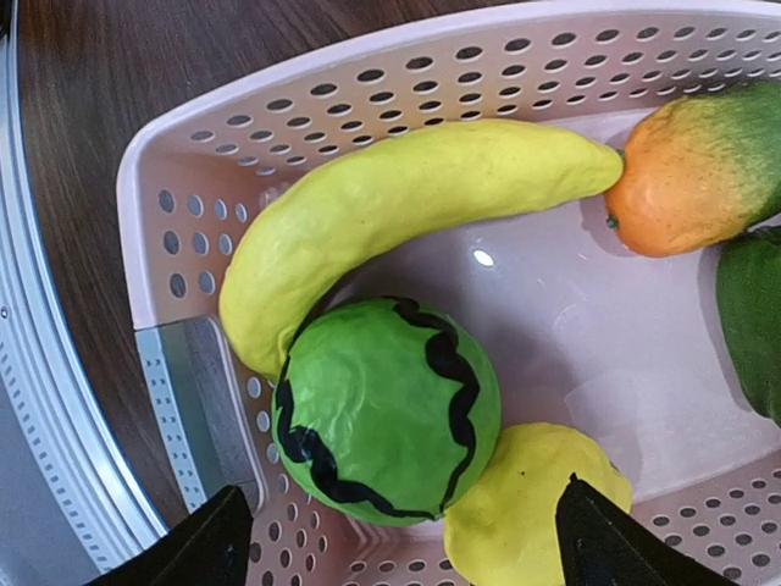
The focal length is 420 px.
(1) Which direction would be a mistaken instruction for sliding from the orange-and-green fruit seen at (683, 183) over to the banana in this image, right or left?
Solution: Right
(2) Using clock directions with 12 straight ahead, is the lemon nearer 9 o'clock or 3 o'clock for someone in front of the camera facing it?
Solution: 9 o'clock
(3) If you walked around to the far side and faced the camera, would the lemon be on your left or right relative to the banana?
Solution: Left
(4) Sweeping your eyes across this photo in one direction, from which side, left or right, should you start so that the orange-and-green fruit seen at (683, 183) is seen before the green-black striped ball?
Solution: Right
